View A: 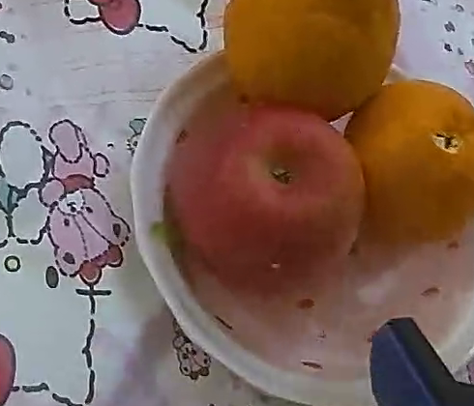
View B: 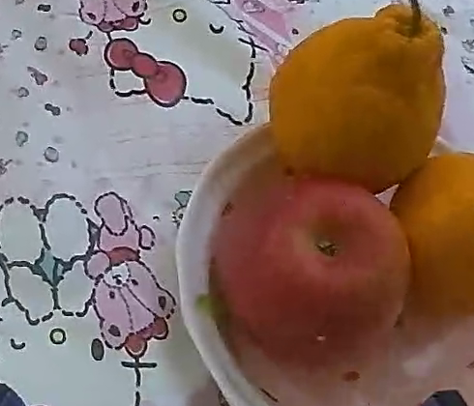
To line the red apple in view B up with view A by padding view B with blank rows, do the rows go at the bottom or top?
Bottom
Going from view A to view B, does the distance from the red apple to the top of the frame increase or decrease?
Increase
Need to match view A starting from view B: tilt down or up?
Down
